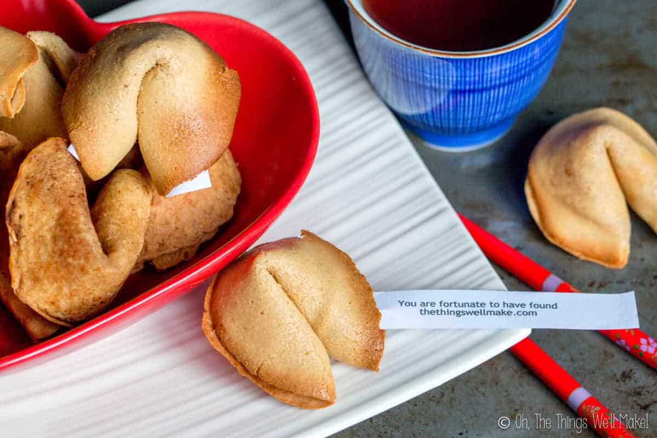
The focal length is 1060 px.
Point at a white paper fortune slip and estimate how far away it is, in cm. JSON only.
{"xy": [506, 310], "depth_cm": 37.2}
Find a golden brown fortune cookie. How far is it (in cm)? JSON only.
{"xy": [72, 234], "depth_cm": 32.4}
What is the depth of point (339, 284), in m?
0.361
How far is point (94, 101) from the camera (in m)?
0.330
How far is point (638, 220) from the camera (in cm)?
43.5
